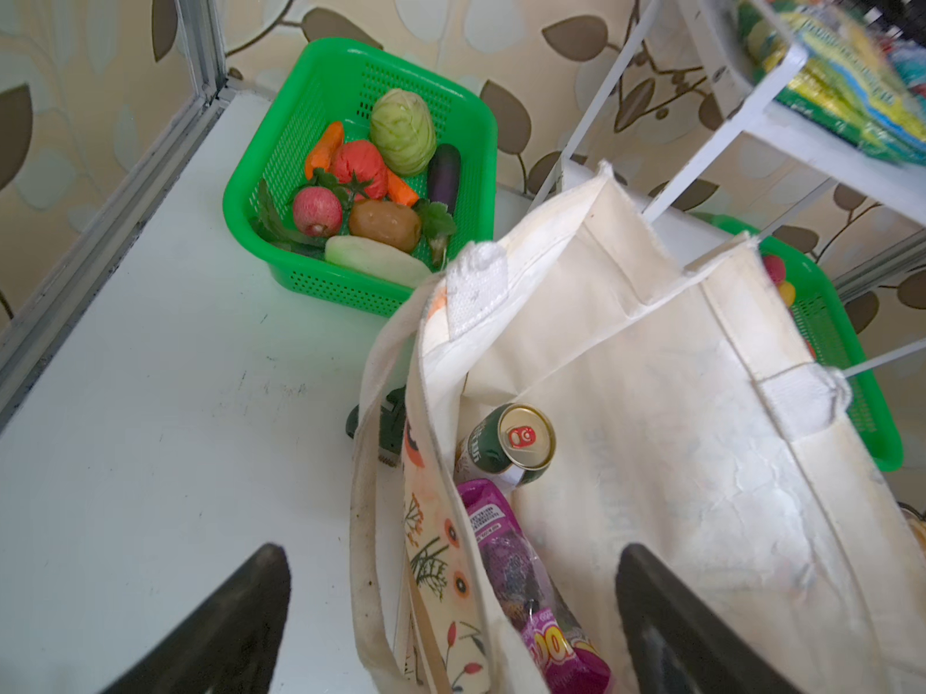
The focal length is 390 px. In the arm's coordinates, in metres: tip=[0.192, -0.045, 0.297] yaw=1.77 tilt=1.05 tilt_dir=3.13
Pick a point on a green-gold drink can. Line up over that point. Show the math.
Green-gold drink can: pixel (514, 444)
Where the gripper would land: (330, 592)
Error right in the image ≈ 0.120 m
Error up in the image ≈ 0.096 m
Image right, in the arm's axes = (cos(yaw), sin(yaw)) = (cos(1.77), sin(1.77)) = (-0.198, 0.980)
Image up, in the arm's axes = (-sin(yaw), cos(yaw)) = (-0.980, -0.198)
Move = error right · image right + error up · image up = 0.120 · (-0.198, 0.980) + 0.096 · (-0.980, -0.198) = (-0.118, 0.099) m
Target = tip + move = (0.192, -0.045) + (-0.118, 0.099) = (0.074, 0.054) m
Distance to move = √((-0.118)² + 0.099²) = 0.154 m
Lined up before moving (within 0.02 m)? 0.154 ≥ 0.02, so no
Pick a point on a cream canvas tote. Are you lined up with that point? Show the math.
Cream canvas tote: pixel (651, 372)
Where the gripper would land: (330, 592)
Error right in the image ≈ 0.189 m
Error up in the image ≈ 0.126 m
Image right, in the arm's axes = (cos(yaw), sin(yaw)) = (cos(1.77), sin(1.77)) = (-0.198, 0.980)
Image up, in the arm's axes = (-sin(yaw), cos(yaw)) = (-0.980, -0.198)
Move = error right · image right + error up · image up = 0.189 · (-0.198, 0.980) + 0.126 · (-0.980, -0.198) = (-0.161, 0.160) m
Target = tip + move = (0.192, -0.045) + (-0.161, 0.160) = (0.031, 0.115) m
Distance to move = √((-0.161)² + 0.160²) = 0.227 m
Lined up (within 0.02 m)? 0.227 ≥ 0.02, so no
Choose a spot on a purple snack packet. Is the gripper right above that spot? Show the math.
Purple snack packet: pixel (526, 594)
Where the gripper would land: (330, 592)
Error right in the image ≈ 0.100 m
Error up in the image ≈ -0.004 m
Image right, in the arm's axes = (cos(yaw), sin(yaw)) = (cos(1.77), sin(1.77)) = (-0.198, 0.980)
Image up, in the arm's axes = (-sin(yaw), cos(yaw)) = (-0.980, -0.198)
Move = error right · image right + error up · image up = 0.100 · (-0.198, 0.980) + (-0.004) · (-0.980, -0.198) = (-0.016, 0.099) m
Target = tip + move = (0.192, -0.045) + (-0.016, 0.099) = (0.176, 0.054) m
Distance to move = √((-0.016)² + 0.099²) = 0.100 m
Lined up (within 0.02 m)? 0.100 ≥ 0.02, so no
